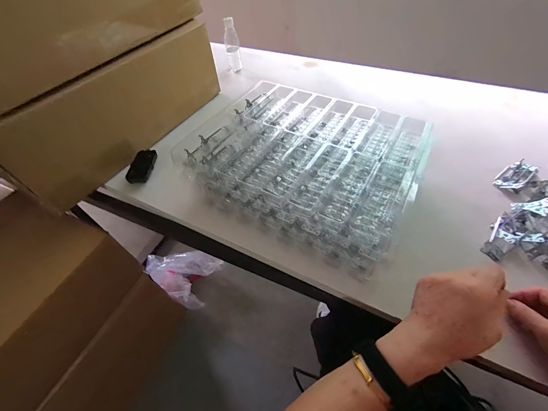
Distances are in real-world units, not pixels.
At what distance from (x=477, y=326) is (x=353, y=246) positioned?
18.1 centimetres

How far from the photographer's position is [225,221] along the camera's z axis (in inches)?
20.89

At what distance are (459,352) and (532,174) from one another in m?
0.538

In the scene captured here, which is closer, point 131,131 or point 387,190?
point 387,190

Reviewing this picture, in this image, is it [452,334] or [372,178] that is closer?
[452,334]

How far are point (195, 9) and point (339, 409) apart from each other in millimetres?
945

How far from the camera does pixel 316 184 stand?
0.459 meters

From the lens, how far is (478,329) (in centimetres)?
26.0

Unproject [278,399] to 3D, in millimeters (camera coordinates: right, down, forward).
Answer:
(19, 806, 1032)

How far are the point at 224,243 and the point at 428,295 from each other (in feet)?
1.210

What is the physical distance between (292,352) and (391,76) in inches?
47.86

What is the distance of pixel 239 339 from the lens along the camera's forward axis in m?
1.120

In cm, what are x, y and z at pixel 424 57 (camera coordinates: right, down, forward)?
(88.1, -86.7, 145.8)

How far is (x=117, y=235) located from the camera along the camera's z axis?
126.5 centimetres

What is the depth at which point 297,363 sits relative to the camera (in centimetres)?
112.3

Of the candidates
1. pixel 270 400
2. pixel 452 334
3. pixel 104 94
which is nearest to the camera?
pixel 452 334

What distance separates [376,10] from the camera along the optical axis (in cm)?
146.1

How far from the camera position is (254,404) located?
997 mm

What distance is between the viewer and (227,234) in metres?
0.523

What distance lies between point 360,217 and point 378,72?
2.441ft

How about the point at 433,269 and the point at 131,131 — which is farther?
the point at 131,131

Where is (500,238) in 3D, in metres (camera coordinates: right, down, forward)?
(0.421, 0.061, 0.462)

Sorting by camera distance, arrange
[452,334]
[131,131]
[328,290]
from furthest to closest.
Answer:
[131,131] > [328,290] > [452,334]
